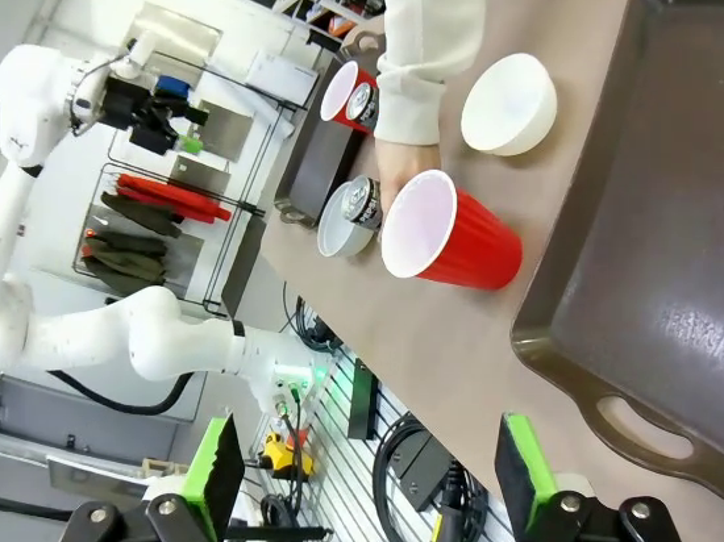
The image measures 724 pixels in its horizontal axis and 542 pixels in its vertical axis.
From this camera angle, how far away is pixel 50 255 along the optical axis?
3.64 m

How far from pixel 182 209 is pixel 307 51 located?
174.2 centimetres

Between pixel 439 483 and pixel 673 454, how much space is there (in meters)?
0.41

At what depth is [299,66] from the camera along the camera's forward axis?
344.5 cm

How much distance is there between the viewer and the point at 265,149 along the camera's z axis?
4007 millimetres

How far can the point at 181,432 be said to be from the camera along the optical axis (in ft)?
14.15

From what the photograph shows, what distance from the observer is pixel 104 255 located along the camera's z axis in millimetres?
3773

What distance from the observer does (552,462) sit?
340mm

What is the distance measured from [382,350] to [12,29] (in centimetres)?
409.4

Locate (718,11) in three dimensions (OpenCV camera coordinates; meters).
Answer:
(0.311, -0.231, 0.286)

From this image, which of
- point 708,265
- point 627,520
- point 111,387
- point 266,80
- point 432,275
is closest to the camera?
point 627,520

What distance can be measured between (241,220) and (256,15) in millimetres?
1825

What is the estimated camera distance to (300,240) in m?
0.92

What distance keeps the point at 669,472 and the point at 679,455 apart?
0.03 meters

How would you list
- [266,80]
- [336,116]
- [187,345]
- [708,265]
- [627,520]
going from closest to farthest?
1. [627,520]
2. [708,265]
3. [336,116]
4. [187,345]
5. [266,80]

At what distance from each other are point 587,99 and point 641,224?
152 mm

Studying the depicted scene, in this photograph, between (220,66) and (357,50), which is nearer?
(357,50)

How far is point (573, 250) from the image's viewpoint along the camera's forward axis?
378 millimetres

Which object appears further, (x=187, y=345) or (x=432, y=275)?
(x=187, y=345)

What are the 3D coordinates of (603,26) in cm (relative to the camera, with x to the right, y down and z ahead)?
(25.0, -25.5, 40.6)

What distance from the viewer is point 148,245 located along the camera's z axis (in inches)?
153.75

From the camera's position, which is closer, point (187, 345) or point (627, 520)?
point (627, 520)

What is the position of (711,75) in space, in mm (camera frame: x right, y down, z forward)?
(285, -163, 292)
